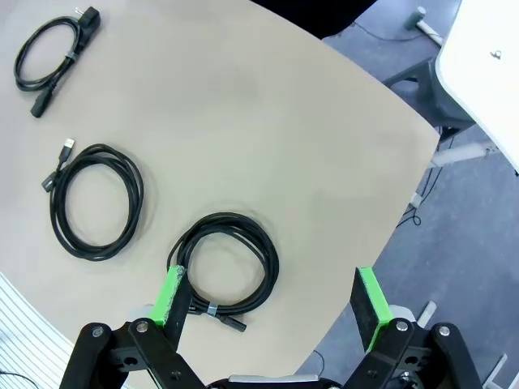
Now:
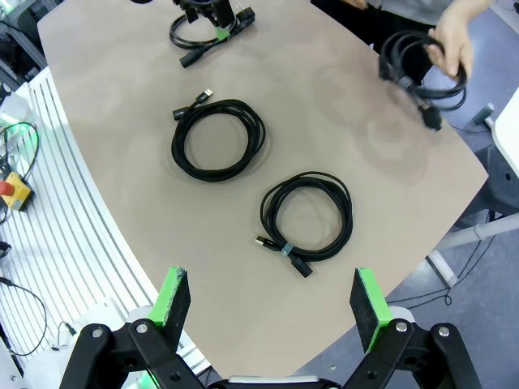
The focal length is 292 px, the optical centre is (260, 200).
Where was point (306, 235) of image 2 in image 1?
[228, 285]
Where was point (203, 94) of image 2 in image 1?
[64, 148]
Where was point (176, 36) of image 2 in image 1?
[23, 81]
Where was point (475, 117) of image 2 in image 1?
[406, 23]
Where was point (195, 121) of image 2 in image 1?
[67, 187]
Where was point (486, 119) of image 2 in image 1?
[419, 23]
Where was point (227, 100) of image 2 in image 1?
[89, 147]
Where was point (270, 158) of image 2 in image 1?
[159, 207]
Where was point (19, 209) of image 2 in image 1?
out of view
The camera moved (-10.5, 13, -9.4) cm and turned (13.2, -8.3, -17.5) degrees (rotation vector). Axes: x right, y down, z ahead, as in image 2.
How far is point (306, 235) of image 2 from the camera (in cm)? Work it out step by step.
Match in image 1: (228, 285)
Lens distortion: small
Without the rotation = (228, 285) rotated by (-13.2, 8.3, 17.5) degrees = (232, 353)
Parallax in y = 353 - 235 = 118 px
Pixels from centre = 353 - 200 = 153 px
Depth = (focal length * move down - pixels from centre * move ahead) / parallax = (292 * 13 - 153 * (-9.4)) / 118 = (3796 - (-1438.2)) / 118 = 5234.2 / 118 = 44.4 cm
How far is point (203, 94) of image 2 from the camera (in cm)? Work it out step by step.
Match in image 1: (64, 148)
Lens distortion: too large to triangulate
Estimated depth ≈ 49.7 cm
